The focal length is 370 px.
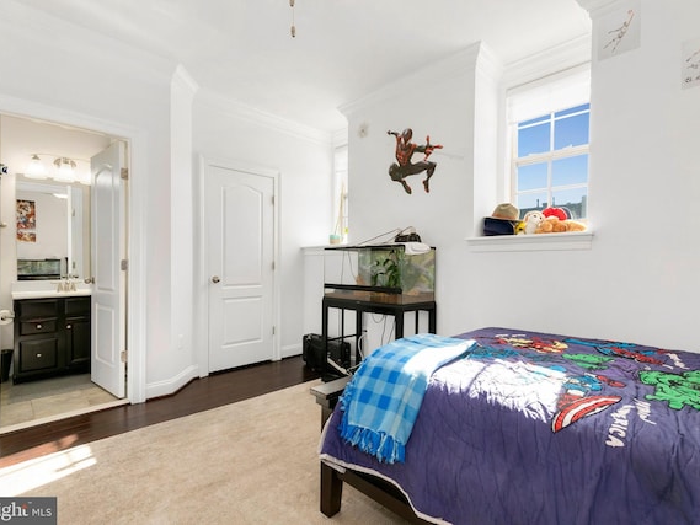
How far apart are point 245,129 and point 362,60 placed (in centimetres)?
154

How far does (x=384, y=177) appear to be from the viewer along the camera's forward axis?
3487 millimetres

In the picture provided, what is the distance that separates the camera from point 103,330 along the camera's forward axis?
321 centimetres

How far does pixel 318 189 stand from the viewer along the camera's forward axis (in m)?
4.56

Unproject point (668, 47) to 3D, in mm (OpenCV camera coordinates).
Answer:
(1775, -1198, 1989)

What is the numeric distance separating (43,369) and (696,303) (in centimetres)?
496

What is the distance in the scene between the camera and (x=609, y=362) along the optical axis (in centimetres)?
158

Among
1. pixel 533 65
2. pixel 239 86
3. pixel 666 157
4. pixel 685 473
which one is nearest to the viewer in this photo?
pixel 685 473

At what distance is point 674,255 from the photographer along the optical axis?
6.40ft

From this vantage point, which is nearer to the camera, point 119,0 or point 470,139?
point 119,0

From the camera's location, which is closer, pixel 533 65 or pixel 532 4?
pixel 532 4

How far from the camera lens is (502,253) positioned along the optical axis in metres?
2.68

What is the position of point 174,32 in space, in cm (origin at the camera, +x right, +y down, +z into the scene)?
(-123, -161, 265)

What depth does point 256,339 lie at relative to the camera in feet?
13.3

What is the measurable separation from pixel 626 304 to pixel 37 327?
15.3ft

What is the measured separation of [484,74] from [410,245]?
1.46 meters

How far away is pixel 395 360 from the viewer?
1.49 meters

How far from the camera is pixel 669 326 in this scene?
1967 millimetres

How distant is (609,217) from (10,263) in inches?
199

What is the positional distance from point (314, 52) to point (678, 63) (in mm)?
2313

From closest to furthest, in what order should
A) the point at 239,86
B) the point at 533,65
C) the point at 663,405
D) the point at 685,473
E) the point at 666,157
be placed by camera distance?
the point at 685,473
the point at 663,405
the point at 666,157
the point at 533,65
the point at 239,86

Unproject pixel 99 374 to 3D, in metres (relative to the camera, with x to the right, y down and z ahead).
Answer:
(-2.18, 0.98, 3.34)
